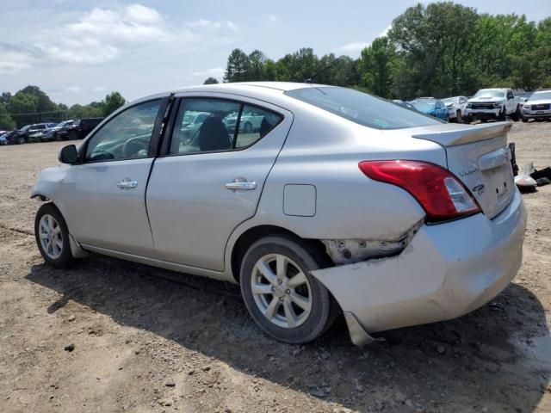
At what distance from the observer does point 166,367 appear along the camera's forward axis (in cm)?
291

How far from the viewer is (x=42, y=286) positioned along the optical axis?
170 inches

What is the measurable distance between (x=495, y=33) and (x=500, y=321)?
89.1 m

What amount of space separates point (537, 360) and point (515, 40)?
90.8 metres

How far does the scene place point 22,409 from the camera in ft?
8.61

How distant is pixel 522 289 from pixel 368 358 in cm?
157

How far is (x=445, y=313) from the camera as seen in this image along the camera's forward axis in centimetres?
247

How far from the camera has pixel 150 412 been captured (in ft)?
8.23

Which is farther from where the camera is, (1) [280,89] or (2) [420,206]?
(1) [280,89]

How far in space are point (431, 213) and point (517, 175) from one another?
5.35 m

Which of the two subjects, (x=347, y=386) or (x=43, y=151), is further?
(x=43, y=151)

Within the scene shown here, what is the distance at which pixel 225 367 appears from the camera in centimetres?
286

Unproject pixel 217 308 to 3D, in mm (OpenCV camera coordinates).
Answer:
(-447, 784, 3625)

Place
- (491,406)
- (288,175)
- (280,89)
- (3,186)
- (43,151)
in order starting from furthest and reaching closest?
(43,151), (3,186), (280,89), (288,175), (491,406)

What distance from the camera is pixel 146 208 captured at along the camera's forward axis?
3.54 m

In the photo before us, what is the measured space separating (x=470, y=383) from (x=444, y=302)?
1.68 ft

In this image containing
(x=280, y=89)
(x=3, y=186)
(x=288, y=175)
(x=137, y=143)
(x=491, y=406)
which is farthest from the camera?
(x=3, y=186)

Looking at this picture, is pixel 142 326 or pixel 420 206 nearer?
pixel 420 206

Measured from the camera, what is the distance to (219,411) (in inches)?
97.7

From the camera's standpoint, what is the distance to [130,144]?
3910 mm

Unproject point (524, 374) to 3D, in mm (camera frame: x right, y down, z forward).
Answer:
(1364, 921, 2582)

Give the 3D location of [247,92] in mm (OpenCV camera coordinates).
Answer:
(-194, -791, 3270)

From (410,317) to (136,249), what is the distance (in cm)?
223
